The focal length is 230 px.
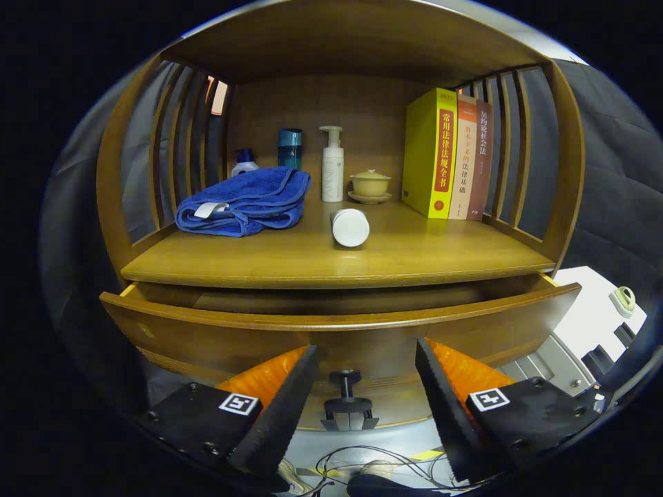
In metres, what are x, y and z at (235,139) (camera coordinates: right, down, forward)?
(-0.236, -0.294, 0.440)

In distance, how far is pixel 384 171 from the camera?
1.583ft

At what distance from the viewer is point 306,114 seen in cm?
42.1

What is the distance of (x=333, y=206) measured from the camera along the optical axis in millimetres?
432

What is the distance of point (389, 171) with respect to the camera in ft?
1.58

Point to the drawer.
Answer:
(338, 330)

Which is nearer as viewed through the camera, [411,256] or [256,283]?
[256,283]

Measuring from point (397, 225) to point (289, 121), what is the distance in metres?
0.37

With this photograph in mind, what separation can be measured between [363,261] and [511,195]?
31.2 cm

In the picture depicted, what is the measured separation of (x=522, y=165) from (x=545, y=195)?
652 mm

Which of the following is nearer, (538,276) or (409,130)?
(538,276)

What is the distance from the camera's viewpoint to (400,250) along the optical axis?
0.738ft

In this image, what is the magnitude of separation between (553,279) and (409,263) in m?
0.21

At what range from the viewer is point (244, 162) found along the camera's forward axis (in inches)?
16.94

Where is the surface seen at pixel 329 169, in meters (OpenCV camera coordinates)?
(-0.008, -0.185, 0.438)

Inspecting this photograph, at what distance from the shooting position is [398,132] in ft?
1.44

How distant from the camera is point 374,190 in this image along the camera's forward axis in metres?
0.42

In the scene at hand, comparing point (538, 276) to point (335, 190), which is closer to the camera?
point (538, 276)
